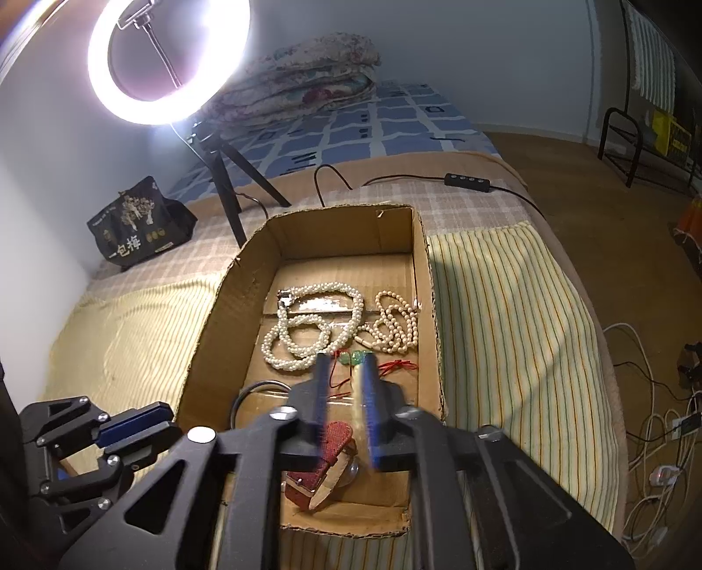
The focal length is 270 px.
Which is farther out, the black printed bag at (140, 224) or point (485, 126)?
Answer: point (485, 126)
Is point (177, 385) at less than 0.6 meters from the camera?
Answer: yes
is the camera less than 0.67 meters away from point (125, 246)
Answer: yes
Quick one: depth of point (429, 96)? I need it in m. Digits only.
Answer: 0.837
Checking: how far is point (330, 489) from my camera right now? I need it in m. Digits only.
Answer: 0.148
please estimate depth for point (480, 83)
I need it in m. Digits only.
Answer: 1.026
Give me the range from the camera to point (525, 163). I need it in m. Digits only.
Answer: 0.981
